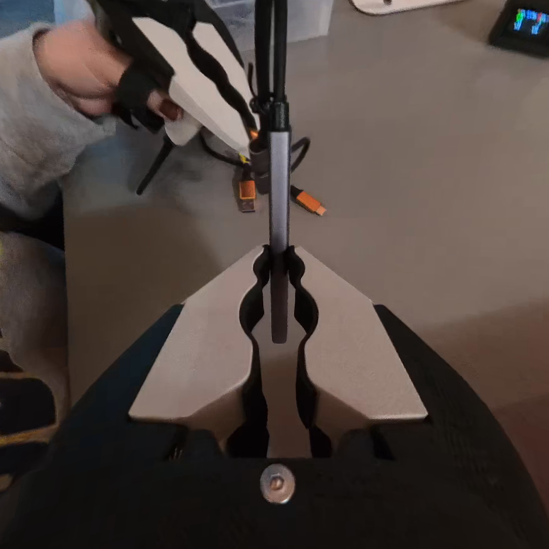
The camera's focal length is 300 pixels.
In this image, the depth of point column 309, row 399 is roughly 3 in.
Measured in 3D, the distance from point column 413, row 131 to point column 439, row 343 is 8 in.
The distance of point column 417, row 259 from point column 477, row 262 is about 2 in.
Point column 420, row 133 has a depth from the camera of 12 in.
The estimated depth of point column 413, row 131 from the camera is 12 in.
Point column 227, row 70 has a depth from the camera of 8 in.
Point column 439, row 343 lies at roughly 8 in from the camera.
